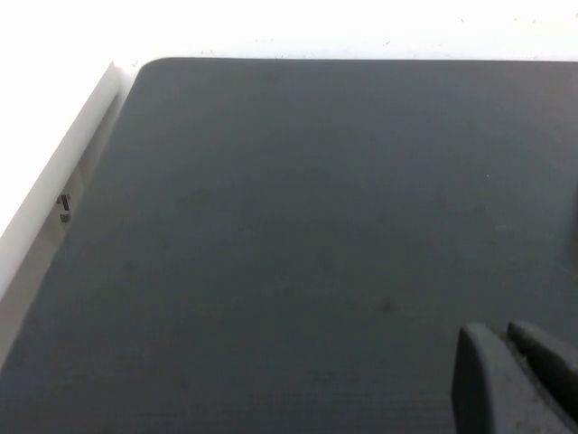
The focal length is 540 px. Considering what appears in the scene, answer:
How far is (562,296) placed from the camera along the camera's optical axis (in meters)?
0.340

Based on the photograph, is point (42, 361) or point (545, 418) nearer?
point (545, 418)

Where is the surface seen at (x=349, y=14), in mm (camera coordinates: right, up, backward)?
(69, 229, -600)

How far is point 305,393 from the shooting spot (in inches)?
11.54

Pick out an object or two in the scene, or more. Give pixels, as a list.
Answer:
- white ledge (63,181)

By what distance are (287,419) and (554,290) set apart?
18.8 cm

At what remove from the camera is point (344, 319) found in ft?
1.082

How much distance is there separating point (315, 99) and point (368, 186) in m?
0.148

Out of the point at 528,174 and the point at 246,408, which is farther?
the point at 528,174

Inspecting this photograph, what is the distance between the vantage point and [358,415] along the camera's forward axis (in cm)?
28.5

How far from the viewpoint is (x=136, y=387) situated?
11.76 inches

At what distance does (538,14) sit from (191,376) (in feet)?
1.757

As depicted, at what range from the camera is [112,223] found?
40.1 centimetres

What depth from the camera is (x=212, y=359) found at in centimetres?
31.1

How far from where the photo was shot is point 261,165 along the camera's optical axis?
0.453 m

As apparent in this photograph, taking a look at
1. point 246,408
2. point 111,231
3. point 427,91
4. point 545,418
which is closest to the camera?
point 545,418

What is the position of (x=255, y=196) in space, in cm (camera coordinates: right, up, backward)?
(-2.4, 2.1, -42.2)

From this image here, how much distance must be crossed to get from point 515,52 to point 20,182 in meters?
0.528
